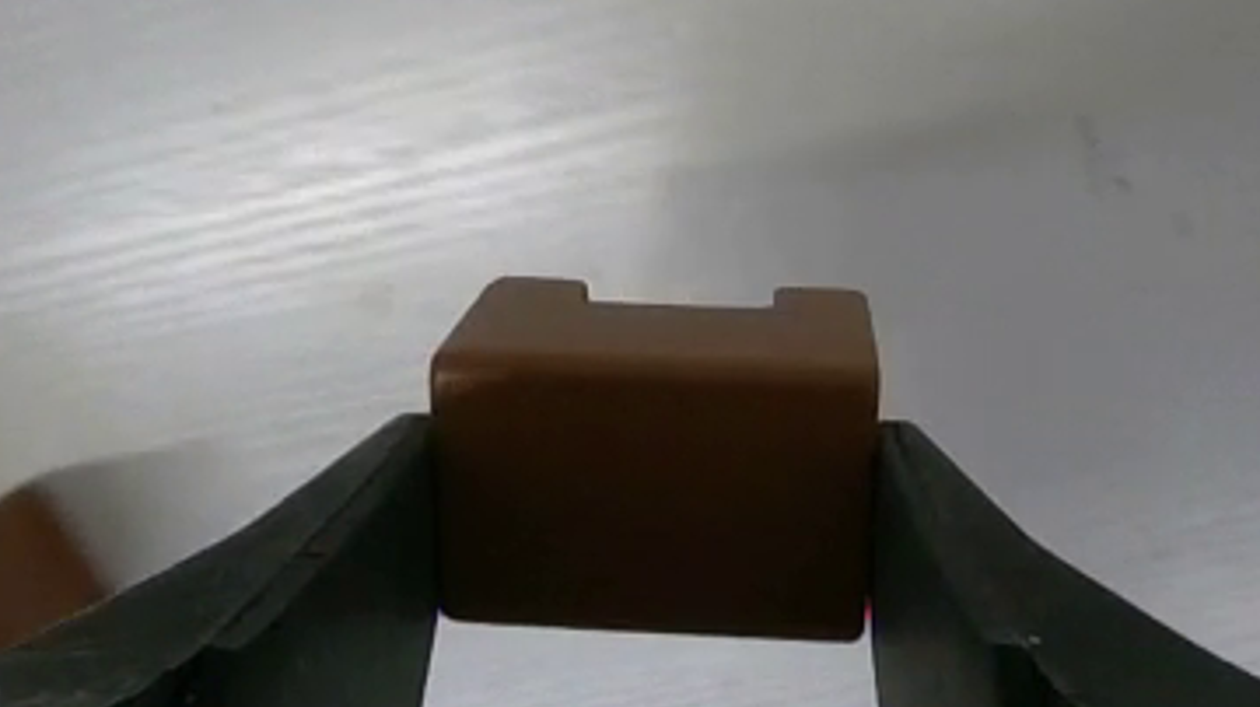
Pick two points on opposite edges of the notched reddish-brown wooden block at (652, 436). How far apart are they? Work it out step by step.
True size ≈ 3.3 cm
Endpoints: (645, 631), (657, 306)
Size in the image = √((657 - 645)² + (631 - 306)²) = 325 px
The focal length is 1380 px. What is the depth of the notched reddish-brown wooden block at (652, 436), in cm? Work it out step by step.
Distance = focal length × true size / size in the image = 1380 × 3.3 / 325 = 14.0 cm
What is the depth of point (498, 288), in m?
0.156
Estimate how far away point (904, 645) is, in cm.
11.1
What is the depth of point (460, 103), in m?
0.213
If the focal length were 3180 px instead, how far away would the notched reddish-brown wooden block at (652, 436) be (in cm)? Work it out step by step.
Distance = focal length × true size / size in the image = 3180 × 3.3 / 325 = 32.3 cm
